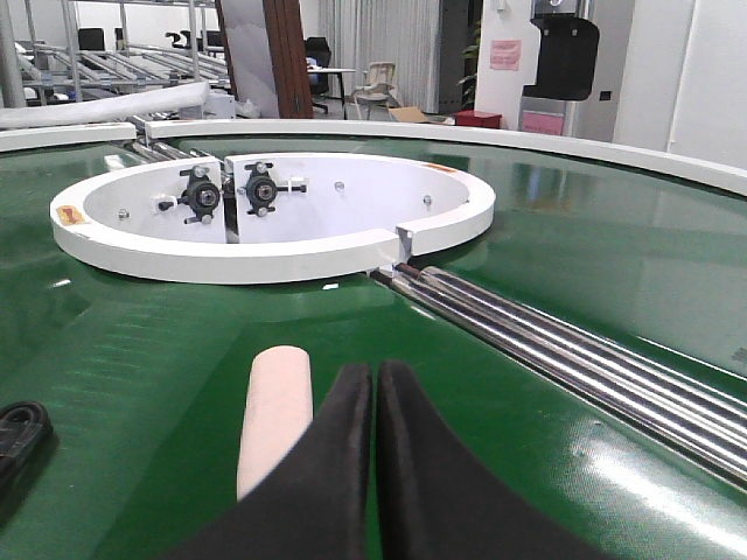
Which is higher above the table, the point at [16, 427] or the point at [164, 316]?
the point at [16, 427]
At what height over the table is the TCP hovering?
7.2in
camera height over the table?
10.0in
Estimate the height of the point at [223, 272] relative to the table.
0.8in
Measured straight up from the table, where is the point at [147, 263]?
0.9in
